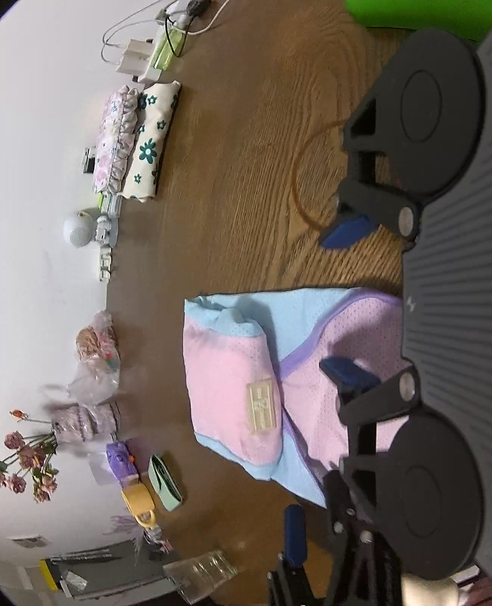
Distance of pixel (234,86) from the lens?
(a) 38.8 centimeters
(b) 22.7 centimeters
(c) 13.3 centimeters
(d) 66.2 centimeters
b
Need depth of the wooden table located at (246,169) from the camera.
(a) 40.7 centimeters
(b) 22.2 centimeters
b
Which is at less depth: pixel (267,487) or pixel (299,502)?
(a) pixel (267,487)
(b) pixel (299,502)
b
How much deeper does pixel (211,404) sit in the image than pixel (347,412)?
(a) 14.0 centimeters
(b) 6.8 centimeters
a
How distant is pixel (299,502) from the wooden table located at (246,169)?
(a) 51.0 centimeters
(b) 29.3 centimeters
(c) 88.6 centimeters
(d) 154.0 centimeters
b
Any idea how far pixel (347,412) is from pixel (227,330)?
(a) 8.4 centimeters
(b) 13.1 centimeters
b
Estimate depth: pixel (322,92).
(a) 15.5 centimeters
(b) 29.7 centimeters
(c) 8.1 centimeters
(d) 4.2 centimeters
a
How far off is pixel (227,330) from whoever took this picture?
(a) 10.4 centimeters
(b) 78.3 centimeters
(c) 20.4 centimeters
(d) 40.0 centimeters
c
